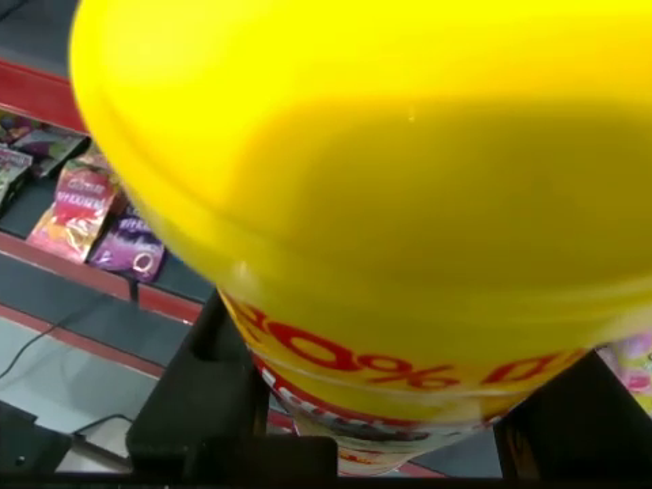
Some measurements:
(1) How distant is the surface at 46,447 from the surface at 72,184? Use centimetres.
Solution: 53.5 cm
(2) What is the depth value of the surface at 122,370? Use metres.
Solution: 1.099 m
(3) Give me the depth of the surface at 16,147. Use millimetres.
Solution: 820 mm
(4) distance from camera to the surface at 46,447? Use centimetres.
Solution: 34.2 cm
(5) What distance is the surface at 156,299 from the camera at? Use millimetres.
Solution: 711 mm
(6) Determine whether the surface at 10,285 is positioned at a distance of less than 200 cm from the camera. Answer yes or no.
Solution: yes
